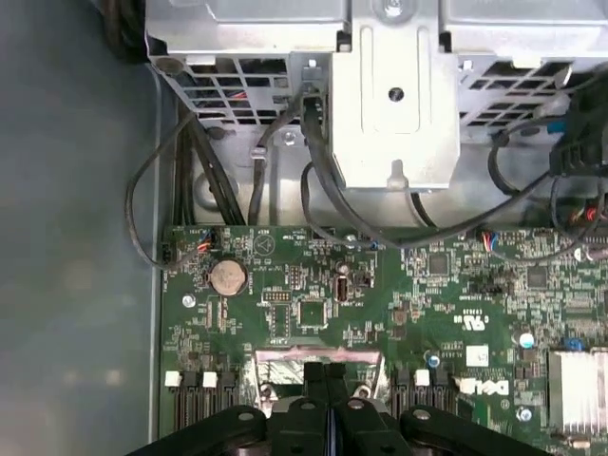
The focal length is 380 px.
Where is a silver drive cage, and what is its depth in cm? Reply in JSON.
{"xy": [394, 95], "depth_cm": 14.5}
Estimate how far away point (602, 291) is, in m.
0.219
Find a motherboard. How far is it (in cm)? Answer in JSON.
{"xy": [313, 286], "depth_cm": 22.1}
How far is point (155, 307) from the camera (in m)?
0.216
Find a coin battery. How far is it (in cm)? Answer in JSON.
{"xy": [229, 275], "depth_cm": 21.5}
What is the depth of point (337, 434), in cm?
10.8
